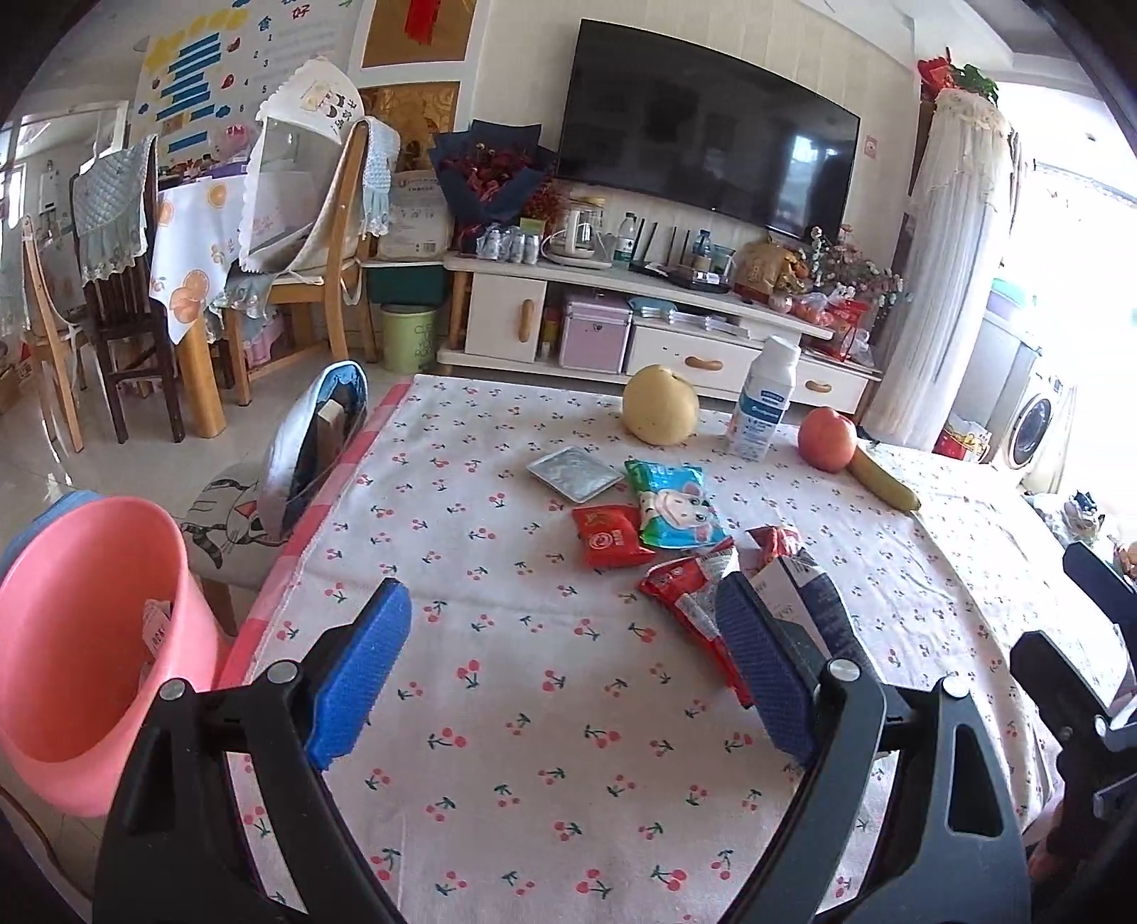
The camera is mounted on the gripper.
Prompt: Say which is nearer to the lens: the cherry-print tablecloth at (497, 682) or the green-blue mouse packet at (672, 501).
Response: cherry-print tablecloth

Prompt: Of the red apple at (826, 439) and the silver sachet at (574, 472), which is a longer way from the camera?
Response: red apple

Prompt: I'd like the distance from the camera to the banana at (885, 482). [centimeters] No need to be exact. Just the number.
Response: 42

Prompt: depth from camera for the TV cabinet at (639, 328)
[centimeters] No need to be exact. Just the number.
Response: 140

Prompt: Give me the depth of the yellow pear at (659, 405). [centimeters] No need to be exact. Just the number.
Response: 42

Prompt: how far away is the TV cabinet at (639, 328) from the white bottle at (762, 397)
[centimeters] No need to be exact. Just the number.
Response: 106

